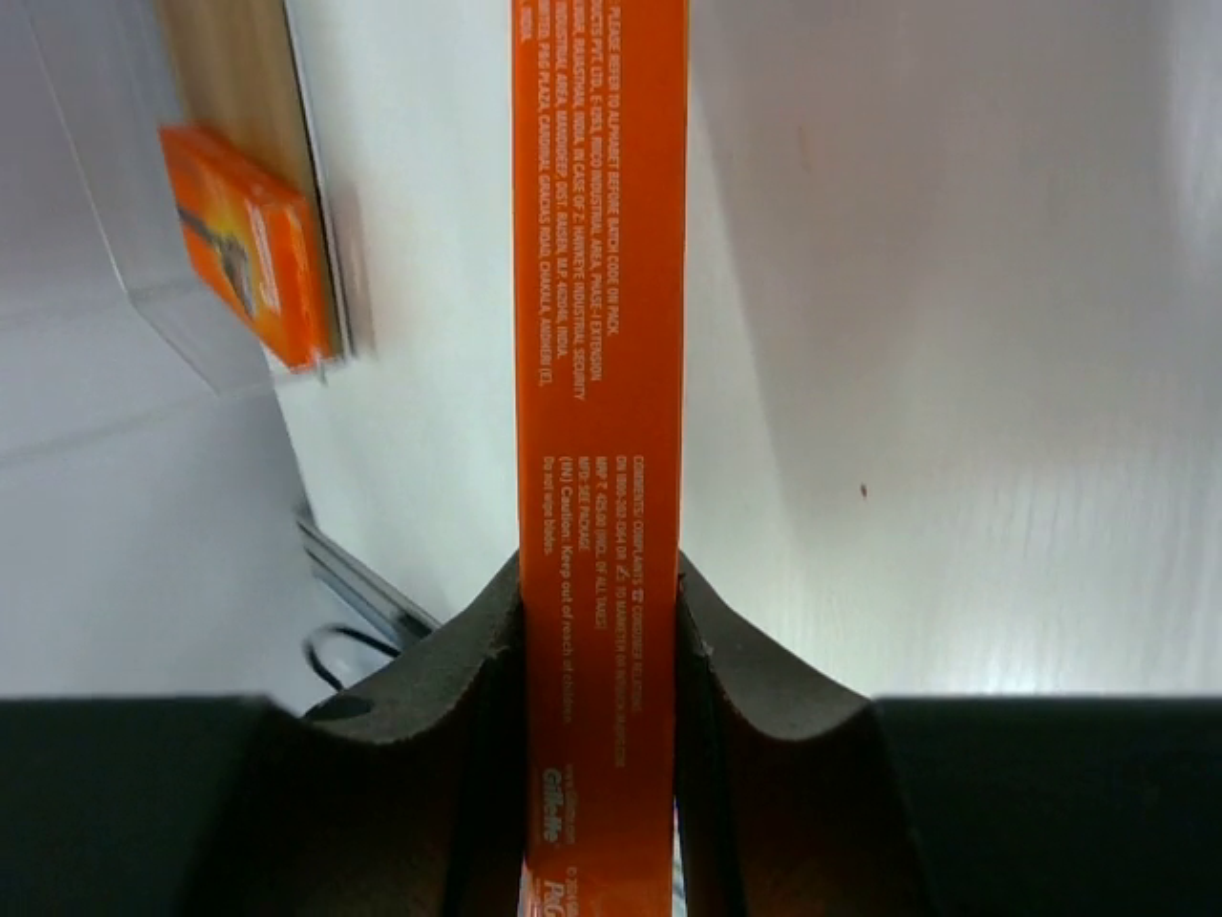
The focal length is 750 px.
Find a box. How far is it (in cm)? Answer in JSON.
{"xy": [249, 228], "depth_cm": 41.9}
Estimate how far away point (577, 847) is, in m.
0.12
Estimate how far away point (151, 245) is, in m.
0.55
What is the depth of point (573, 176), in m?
0.10
